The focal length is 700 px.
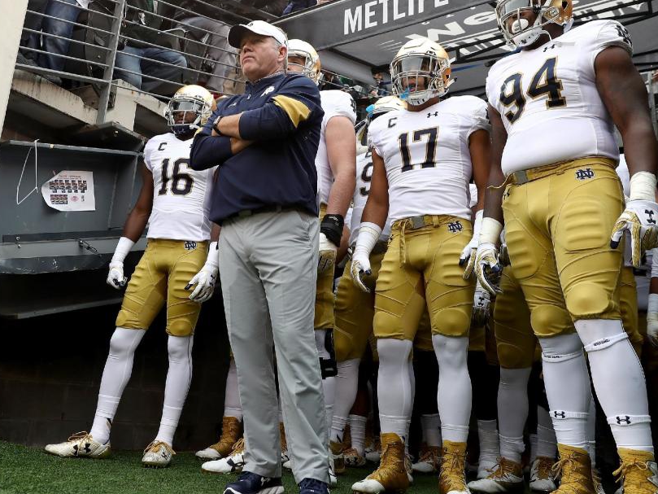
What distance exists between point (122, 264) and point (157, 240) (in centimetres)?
31

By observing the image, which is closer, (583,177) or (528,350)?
(583,177)

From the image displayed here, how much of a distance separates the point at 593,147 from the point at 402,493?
167 centimetres

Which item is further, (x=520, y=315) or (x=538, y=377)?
(x=538, y=377)

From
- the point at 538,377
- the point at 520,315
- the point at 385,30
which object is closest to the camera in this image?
the point at 520,315

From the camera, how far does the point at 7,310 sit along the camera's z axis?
4.34 metres

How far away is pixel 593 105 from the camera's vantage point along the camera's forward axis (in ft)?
9.14

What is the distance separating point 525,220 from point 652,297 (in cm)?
208

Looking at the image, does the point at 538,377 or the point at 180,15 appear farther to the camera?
the point at 180,15

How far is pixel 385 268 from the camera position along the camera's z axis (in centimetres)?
344

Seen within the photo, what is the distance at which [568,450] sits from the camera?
2538 mm

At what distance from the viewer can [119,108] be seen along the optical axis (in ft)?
18.8

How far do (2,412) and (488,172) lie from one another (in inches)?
138

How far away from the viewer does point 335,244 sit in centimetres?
357

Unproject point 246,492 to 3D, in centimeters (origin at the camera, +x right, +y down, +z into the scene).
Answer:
(-32, 95, 270)

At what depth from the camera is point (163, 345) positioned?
17.8 ft

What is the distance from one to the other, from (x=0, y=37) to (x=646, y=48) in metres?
6.01

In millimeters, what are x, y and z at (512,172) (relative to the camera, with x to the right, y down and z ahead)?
(767, -309, 2913)

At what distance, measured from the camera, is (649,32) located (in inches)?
268

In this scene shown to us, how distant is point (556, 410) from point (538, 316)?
0.36 meters

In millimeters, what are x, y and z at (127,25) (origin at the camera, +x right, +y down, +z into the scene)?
(-1789, -1962, 6177)

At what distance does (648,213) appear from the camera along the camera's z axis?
243 centimetres

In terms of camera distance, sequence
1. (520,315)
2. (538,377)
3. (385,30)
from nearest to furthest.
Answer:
(520,315), (538,377), (385,30)
